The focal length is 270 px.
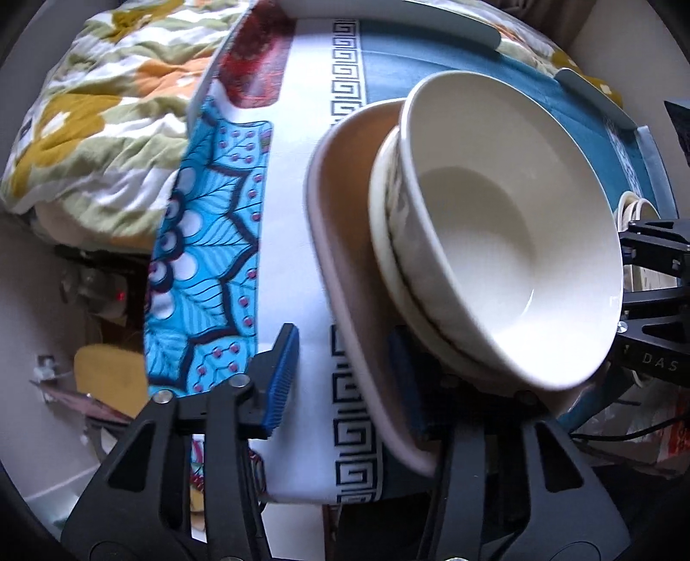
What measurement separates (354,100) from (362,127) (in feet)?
0.324

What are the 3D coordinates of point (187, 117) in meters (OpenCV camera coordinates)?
(-0.088, -0.083, 0.114)

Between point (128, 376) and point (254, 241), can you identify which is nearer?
point (254, 241)

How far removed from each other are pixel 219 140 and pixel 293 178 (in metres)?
0.061

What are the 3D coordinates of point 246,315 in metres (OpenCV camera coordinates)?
(-0.051, 0.026, 0.131)

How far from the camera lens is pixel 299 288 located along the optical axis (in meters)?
0.137

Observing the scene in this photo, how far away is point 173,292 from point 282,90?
15.8 centimetres

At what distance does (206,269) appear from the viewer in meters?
0.133

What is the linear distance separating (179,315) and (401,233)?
12.4 cm

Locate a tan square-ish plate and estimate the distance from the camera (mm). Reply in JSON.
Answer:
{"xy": [331, 242], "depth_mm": 78}

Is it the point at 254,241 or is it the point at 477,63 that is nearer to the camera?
the point at 254,241

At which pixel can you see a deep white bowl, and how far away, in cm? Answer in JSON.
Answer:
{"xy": [512, 242], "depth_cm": 11.5}

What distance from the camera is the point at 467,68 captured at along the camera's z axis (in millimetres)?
190

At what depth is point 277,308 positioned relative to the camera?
13.3 cm

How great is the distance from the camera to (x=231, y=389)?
71 mm

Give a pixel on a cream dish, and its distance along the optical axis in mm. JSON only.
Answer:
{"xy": [384, 242], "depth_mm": 75}

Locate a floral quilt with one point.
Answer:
(86,112)

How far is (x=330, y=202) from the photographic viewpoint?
3.30 inches

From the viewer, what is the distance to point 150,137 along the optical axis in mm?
318

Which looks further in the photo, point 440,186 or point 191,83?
point 191,83

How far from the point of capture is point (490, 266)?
0.368 ft
